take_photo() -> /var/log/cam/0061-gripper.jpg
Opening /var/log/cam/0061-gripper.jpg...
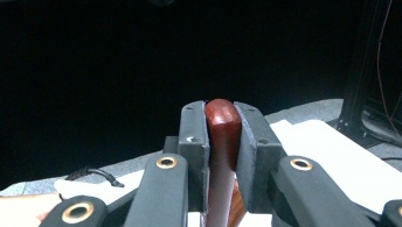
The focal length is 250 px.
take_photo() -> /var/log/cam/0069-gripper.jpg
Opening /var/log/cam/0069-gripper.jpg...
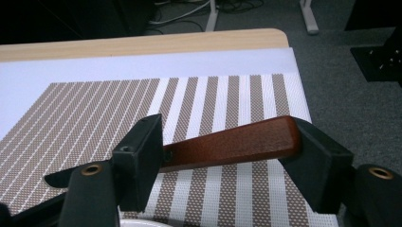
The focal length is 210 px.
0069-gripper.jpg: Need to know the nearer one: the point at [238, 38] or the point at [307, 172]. The nearer one is the point at [307, 172].
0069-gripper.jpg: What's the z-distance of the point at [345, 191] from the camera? 2.6 inches from the camera.
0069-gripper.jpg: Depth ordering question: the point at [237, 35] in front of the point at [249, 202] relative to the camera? Nope
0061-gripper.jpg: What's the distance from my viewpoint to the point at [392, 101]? Roughly 54.2 inches from the viewpoint.
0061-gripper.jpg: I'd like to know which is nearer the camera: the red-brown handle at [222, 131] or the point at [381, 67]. The red-brown handle at [222, 131], by the look of it.
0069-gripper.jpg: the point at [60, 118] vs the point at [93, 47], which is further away the point at [93, 47]
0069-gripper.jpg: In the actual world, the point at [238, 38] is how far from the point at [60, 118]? Looks like 10.4 inches.
